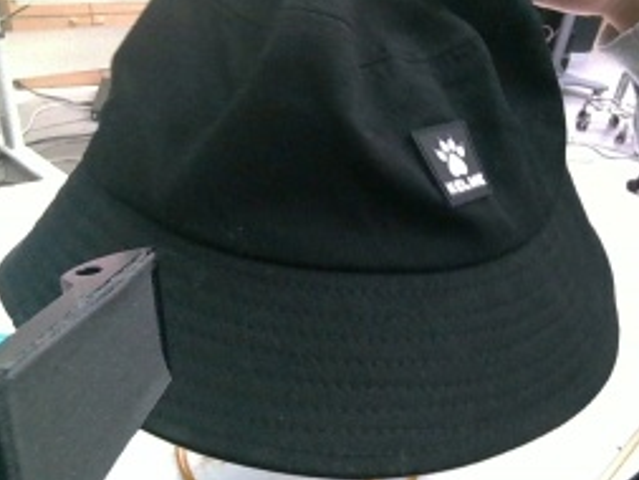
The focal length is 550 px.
The surface at column 1, row 56 closer than the surface at column 476, row 354?
Answer:
No
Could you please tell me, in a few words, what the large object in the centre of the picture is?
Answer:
A bucket hat
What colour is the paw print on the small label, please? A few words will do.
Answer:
White
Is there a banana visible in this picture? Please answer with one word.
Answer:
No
30 centimeters: is the black hat located at column 339, row 193 farther than that from the camera?
Answer:
No
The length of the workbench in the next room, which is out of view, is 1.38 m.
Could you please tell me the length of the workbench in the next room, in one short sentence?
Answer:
The workbench in the next room is 1.38 m long.
